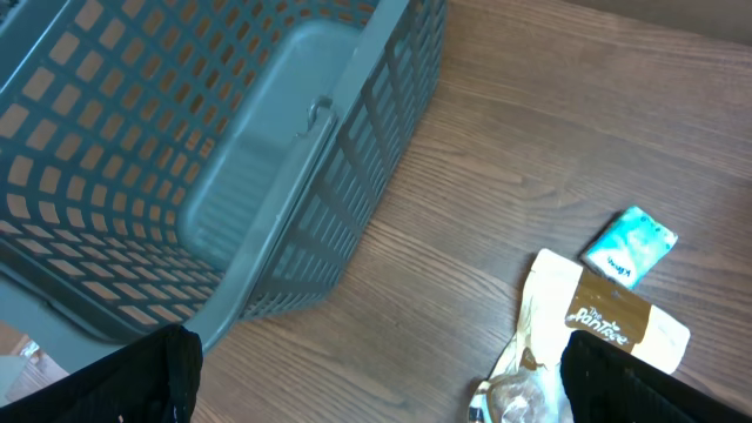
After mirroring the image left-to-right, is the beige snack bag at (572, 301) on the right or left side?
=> left
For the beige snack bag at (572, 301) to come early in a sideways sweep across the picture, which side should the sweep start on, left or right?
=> right
